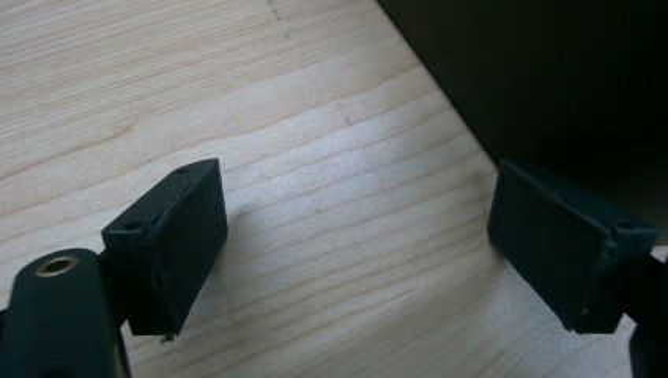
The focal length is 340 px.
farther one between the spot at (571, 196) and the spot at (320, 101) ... the spot at (320, 101)
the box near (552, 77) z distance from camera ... 8 cm
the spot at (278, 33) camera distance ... 13 cm
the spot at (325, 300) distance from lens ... 9 cm
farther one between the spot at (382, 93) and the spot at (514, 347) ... the spot at (382, 93)
